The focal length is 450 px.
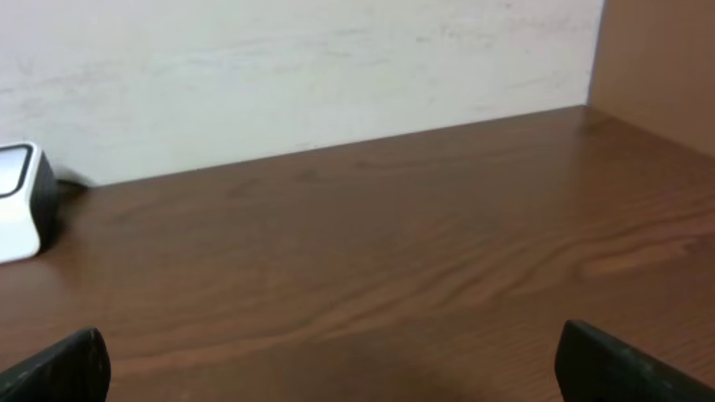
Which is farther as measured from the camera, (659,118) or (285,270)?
(659,118)

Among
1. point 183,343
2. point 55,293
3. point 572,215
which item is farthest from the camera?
point 572,215

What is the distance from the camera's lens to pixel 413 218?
18.39 inches

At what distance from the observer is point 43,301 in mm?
375

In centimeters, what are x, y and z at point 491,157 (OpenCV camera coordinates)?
(17.0, -5.5, 58.2)

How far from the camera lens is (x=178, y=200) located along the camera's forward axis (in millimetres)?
527

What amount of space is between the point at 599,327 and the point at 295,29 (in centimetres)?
45.5

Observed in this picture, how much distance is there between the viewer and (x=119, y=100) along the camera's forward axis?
528 mm

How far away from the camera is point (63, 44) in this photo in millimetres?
484

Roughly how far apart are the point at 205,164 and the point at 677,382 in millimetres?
594

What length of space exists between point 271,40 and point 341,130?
0.512ft

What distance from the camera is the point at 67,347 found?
0.079 meters

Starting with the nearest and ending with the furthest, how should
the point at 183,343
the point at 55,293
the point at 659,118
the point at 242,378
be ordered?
the point at 242,378, the point at 183,343, the point at 55,293, the point at 659,118

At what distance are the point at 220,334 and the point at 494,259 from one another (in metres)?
0.242

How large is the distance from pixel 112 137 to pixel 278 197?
0.235 m

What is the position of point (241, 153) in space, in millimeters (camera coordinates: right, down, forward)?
(-162, -65, 606)

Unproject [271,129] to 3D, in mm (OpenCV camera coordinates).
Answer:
(-119, -98, 603)

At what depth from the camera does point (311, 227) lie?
0.461m

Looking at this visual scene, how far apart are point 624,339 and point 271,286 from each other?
0.268 m

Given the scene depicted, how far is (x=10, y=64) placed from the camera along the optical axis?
0.476 metres

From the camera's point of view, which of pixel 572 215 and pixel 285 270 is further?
pixel 572 215

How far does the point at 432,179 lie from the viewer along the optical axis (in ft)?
1.764

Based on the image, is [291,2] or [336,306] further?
[291,2]
